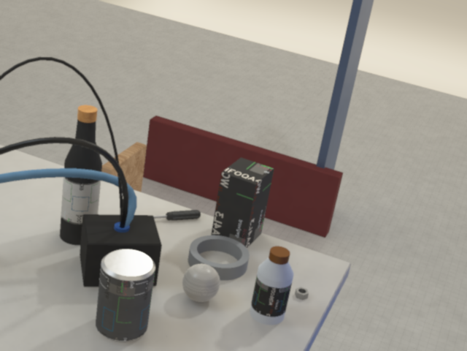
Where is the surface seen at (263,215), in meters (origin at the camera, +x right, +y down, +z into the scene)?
(0.054, 0.071, 1.400)

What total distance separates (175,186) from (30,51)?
1.872m

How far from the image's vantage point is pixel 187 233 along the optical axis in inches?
54.51

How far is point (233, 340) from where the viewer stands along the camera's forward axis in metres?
1.137

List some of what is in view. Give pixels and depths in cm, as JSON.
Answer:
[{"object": "can", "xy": [125, 295], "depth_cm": 105.6}]

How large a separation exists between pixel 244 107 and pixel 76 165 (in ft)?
11.271

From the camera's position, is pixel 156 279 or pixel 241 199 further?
pixel 241 199

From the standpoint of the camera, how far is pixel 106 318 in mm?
1080

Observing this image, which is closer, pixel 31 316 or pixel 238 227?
pixel 31 316

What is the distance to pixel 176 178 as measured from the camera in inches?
140.07

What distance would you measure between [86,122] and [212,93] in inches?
140.06

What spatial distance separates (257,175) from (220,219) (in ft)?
0.336

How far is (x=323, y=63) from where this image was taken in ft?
18.564

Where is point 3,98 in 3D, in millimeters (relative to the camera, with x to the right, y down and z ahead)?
(-1230, -411, 4199)

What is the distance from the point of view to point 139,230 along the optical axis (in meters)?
1.216

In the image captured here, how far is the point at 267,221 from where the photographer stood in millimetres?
3441

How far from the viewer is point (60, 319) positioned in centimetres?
111.8

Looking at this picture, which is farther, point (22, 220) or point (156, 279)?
point (22, 220)
